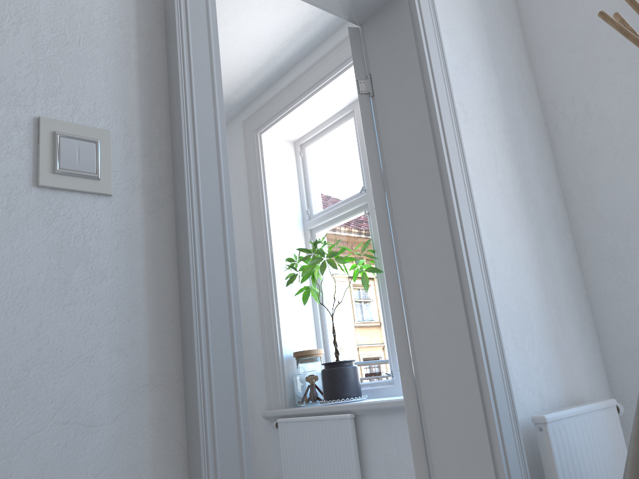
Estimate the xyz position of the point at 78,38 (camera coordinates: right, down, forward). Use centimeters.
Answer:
(-45, -39, 105)

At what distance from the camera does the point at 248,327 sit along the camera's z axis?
12.7 ft

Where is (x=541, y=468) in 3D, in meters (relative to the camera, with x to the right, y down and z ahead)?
(0.64, 0.65, 1.61)

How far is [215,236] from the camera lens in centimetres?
106

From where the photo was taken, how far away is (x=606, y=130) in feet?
6.85

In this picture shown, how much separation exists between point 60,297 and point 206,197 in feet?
1.05

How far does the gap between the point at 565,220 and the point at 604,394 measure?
0.66 meters

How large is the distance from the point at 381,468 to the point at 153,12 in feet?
7.94

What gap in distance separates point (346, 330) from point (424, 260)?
2.04 meters

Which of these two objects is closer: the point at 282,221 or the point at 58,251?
the point at 58,251

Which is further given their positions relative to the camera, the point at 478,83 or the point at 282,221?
the point at 282,221

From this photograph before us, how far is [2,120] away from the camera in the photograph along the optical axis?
917mm

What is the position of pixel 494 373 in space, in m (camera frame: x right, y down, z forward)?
(0.48, 0.35, 1.51)

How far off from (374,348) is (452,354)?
6.21 feet

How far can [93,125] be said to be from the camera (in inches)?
40.0

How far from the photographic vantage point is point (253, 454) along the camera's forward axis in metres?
3.71

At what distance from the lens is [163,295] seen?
1.01 meters

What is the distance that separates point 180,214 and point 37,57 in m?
0.37

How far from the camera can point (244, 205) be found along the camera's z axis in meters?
4.05

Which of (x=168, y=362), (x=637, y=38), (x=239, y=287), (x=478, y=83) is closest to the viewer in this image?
(x=168, y=362)

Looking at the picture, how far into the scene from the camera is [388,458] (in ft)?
9.17

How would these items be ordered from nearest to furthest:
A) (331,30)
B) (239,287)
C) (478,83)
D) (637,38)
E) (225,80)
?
(637,38) < (478,83) < (331,30) < (225,80) < (239,287)

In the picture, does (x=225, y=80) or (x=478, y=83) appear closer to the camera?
(x=478, y=83)
